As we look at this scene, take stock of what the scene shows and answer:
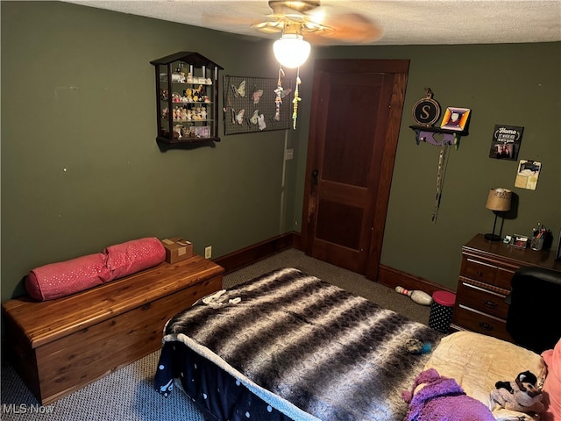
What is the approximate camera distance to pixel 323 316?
232cm

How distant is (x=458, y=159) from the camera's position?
334cm

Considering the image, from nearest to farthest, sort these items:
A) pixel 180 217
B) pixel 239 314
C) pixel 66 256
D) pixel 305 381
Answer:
pixel 305 381 → pixel 239 314 → pixel 66 256 → pixel 180 217

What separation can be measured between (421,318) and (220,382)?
208cm

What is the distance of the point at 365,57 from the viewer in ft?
12.0

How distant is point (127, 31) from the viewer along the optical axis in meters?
2.67

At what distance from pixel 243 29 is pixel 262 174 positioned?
1476 mm

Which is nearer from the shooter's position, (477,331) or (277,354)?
(277,354)

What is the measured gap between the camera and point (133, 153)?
291cm

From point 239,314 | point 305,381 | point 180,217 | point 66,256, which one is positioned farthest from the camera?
point 180,217

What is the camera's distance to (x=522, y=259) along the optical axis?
110 inches

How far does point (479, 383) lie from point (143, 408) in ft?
5.89

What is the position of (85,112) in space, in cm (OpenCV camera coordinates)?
(-126, -63, 258)

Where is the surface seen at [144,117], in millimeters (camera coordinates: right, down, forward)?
(-996, -676, 2908)

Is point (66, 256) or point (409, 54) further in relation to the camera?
point (409, 54)

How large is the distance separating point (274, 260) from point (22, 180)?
257 centimetres

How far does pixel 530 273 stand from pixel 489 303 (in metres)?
0.73

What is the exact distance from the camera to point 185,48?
3033mm

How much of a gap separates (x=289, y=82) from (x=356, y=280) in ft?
6.95

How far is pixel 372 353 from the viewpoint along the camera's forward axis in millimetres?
2020

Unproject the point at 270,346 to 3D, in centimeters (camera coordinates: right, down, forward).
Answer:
(-5, 69, 200)

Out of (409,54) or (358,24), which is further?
(409,54)

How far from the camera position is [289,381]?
1.80 meters
